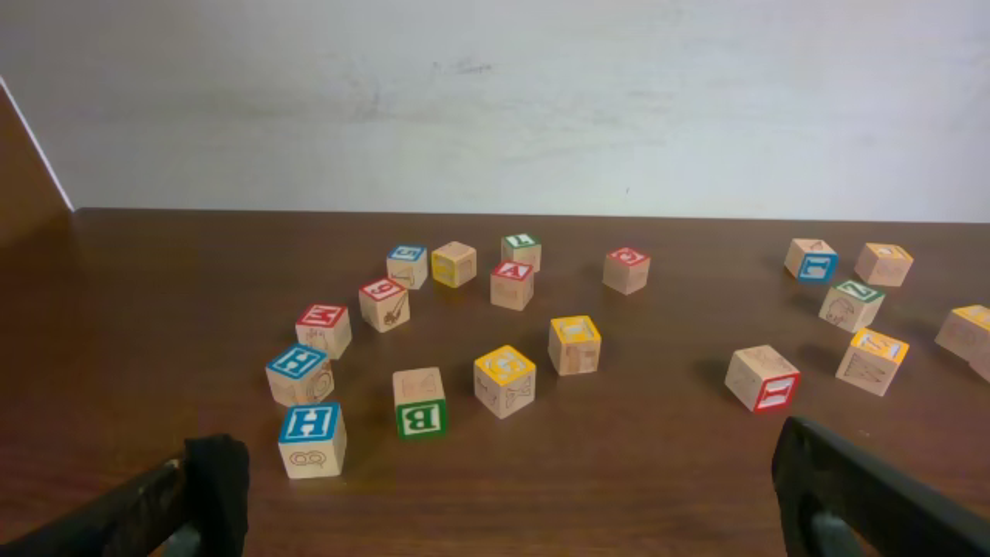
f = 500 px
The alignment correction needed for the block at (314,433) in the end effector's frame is 10 cm left and 13 cm down.
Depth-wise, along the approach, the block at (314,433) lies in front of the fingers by 14 cm.
